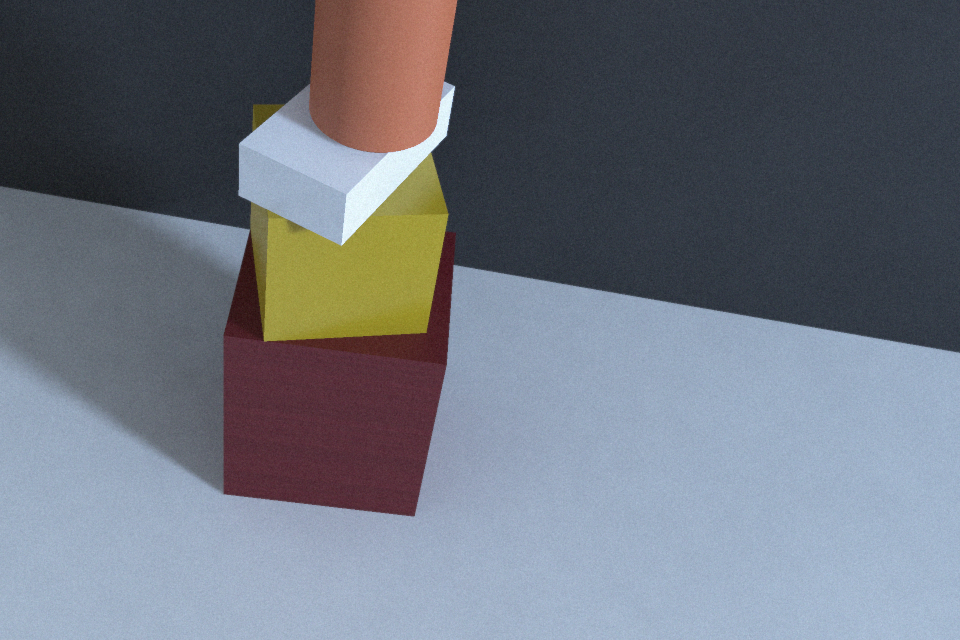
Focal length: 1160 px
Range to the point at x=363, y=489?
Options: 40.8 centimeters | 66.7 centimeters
40.8 centimeters
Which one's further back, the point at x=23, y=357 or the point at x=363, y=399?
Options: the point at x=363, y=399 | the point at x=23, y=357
the point at x=23, y=357
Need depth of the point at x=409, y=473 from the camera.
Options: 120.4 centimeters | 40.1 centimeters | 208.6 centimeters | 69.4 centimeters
40.1 centimeters
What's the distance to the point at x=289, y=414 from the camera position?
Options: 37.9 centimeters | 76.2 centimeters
37.9 centimeters
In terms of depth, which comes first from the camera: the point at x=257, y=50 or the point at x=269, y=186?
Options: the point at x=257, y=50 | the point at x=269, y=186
the point at x=269, y=186
